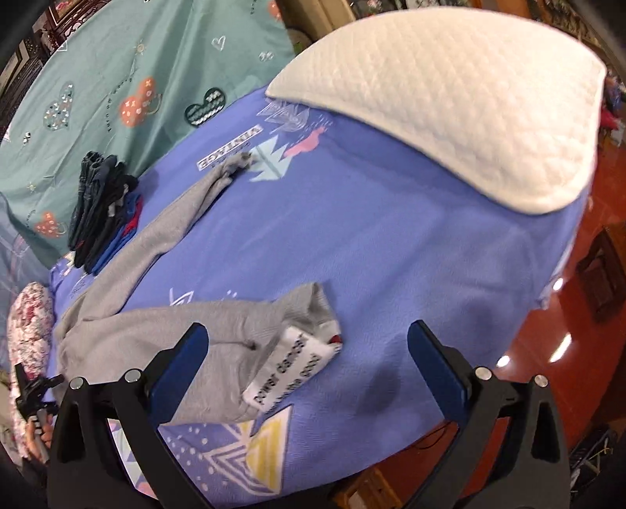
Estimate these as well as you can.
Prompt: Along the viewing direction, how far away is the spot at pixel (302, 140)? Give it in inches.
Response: about 16.5 inches

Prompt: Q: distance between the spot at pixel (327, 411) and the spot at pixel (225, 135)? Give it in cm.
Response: about 62.0 centimeters

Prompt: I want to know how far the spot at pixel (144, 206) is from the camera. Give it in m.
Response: about 0.515 meters

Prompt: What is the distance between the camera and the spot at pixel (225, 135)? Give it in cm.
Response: about 53.8 centimeters

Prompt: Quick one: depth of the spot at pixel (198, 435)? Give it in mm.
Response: about 138 millimeters

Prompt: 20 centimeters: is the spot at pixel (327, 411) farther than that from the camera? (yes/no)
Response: no

